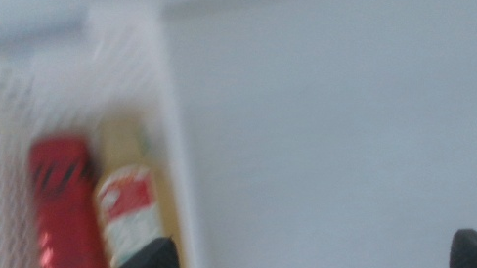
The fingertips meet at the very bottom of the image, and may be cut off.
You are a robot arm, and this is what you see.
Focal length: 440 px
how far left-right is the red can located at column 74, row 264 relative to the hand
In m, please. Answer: 0.183 m to the left to line up with the red can located at column 74, row 264.
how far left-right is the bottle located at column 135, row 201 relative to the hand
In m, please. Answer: 0.142 m to the left to line up with the bottle located at column 135, row 201.
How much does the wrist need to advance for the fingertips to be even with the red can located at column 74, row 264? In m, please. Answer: 0.200 m in the pointing direction.
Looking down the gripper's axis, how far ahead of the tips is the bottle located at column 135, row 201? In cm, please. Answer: It's 23.4 cm.
